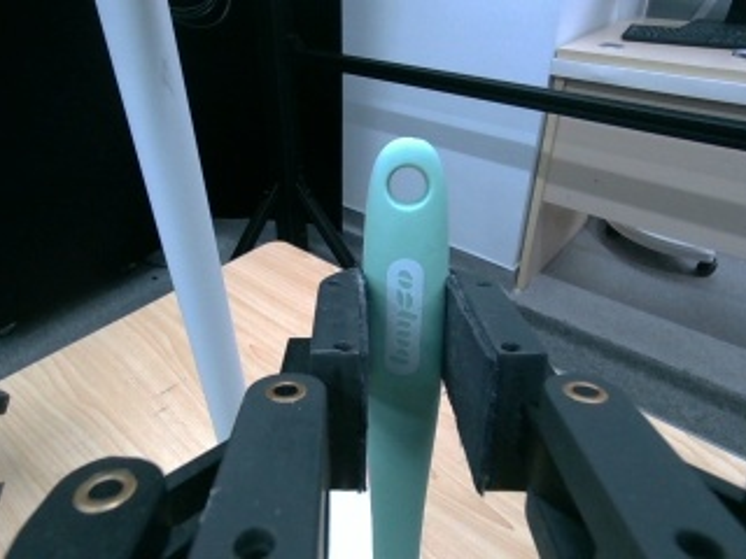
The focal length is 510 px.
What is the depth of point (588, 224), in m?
2.018
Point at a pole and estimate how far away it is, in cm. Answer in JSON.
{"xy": [173, 220], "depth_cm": 17.4}
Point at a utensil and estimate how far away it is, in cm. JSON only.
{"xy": [404, 338], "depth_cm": 10.5}
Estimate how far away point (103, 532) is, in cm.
5.0
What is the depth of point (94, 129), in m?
1.396
